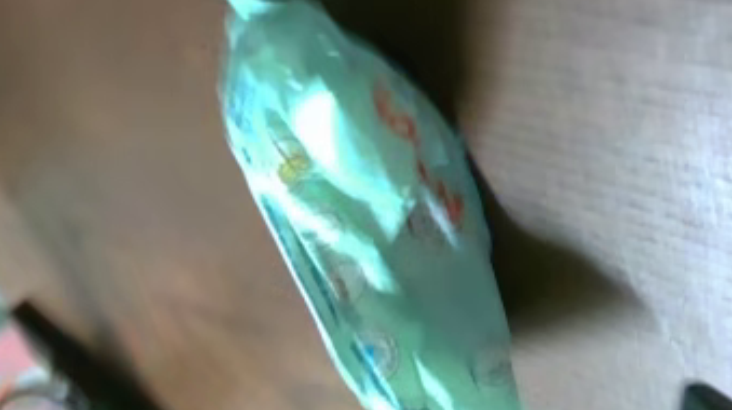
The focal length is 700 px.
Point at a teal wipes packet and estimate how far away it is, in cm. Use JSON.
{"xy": [348, 149], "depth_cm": 12.7}
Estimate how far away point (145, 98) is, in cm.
25.6
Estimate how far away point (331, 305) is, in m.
0.149
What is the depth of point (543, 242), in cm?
15.7
